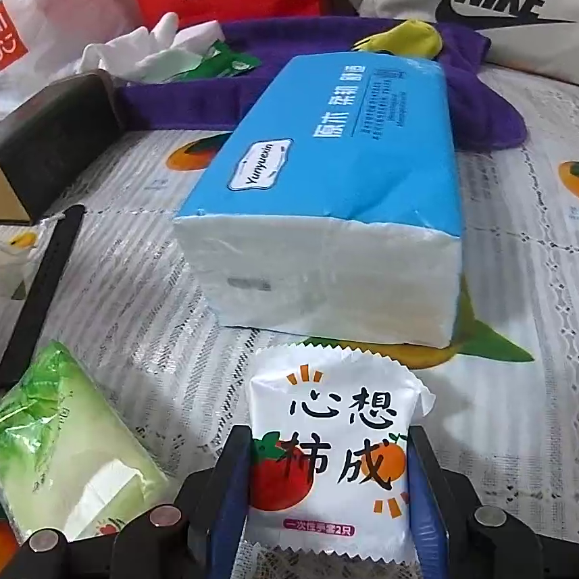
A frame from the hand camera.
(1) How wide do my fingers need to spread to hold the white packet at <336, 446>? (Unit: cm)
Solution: Maybe 4.2 centimetres.
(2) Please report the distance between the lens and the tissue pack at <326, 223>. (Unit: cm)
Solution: Depth: 11.0 centimetres.
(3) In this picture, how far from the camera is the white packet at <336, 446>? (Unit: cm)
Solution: Around 11.1 centimetres.
